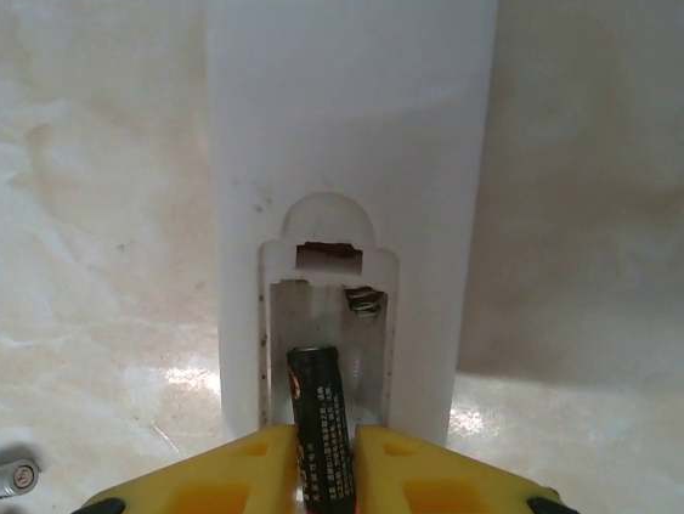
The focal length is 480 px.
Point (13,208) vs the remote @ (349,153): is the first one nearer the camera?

No.

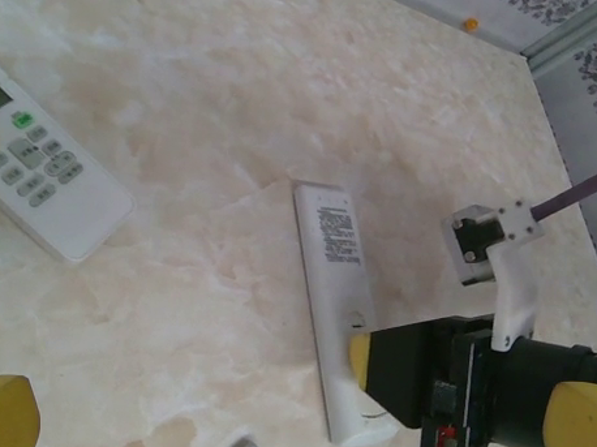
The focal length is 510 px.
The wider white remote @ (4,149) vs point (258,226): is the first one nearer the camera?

Yes.

